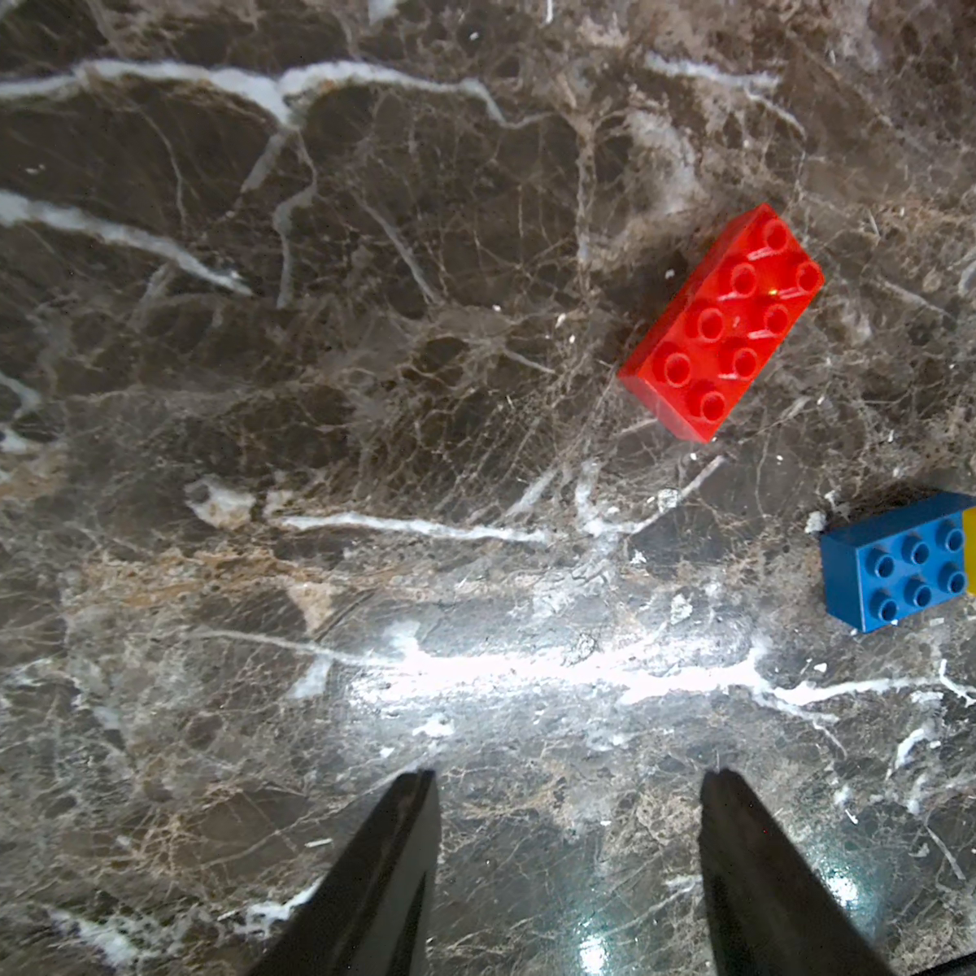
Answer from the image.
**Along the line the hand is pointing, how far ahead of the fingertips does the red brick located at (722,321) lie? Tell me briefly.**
Looks like 10.3 centimeters.

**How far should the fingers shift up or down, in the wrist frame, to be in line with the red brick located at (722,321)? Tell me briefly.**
Offset is 5.6 centimeters up.

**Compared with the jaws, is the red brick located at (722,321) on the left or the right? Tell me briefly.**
Right for the red brick located at (722,321).

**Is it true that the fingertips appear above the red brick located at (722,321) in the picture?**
No.

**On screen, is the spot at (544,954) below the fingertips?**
Yes.

